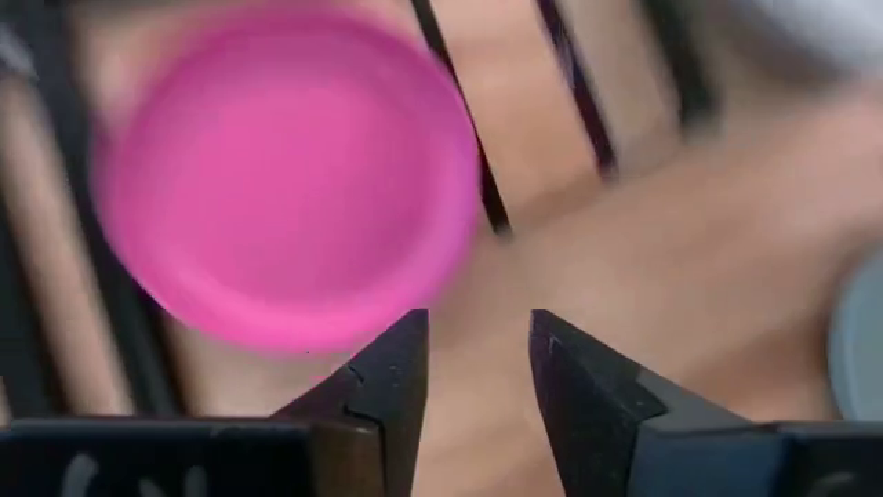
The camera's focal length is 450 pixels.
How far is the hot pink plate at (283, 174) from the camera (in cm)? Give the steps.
Actual size ≈ 20.1 cm
Edges: (180, 319), (412, 42)
Size in the image = sqrt((412 - 180)^2 + (319 - 42)^2) = 361 px
Depth = focal length * actual size / size in the image = 450 * 20.1 / 361 = 25.1 cm
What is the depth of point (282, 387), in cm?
26.0
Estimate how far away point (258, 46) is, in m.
0.259
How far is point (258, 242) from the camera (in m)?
0.255
